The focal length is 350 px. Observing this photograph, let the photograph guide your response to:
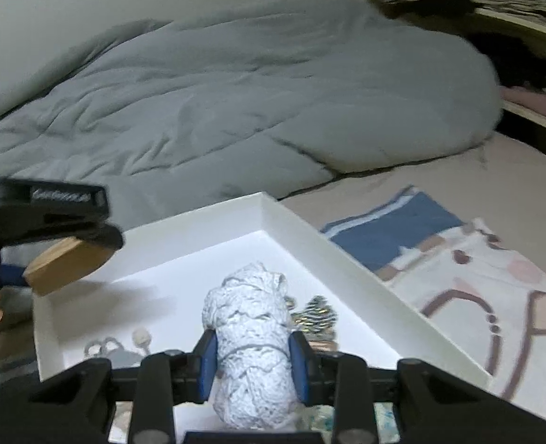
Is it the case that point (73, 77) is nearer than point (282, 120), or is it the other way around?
point (282, 120)

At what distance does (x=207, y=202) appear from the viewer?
1.305ft

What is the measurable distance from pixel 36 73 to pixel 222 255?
1.605ft

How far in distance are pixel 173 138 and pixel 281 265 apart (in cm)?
19.5

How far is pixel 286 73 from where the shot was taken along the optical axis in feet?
2.071

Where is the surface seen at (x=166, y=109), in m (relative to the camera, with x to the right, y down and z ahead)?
(-0.139, -0.150, 0.431)

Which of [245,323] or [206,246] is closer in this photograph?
[245,323]

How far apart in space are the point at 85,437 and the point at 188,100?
444mm

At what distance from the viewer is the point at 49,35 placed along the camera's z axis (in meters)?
0.578

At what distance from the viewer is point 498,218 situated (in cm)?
46.1

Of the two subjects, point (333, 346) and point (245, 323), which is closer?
point (245, 323)

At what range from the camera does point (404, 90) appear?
650mm

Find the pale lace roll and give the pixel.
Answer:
(249, 349)

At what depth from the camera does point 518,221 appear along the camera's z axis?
1.493 feet

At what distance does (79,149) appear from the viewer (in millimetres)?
418

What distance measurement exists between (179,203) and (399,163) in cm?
39.4

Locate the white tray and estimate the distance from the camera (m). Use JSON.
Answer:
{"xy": [327, 264], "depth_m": 0.325}

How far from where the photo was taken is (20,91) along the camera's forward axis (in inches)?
18.44

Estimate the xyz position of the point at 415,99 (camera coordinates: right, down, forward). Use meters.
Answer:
(0.287, -0.253, 0.639)
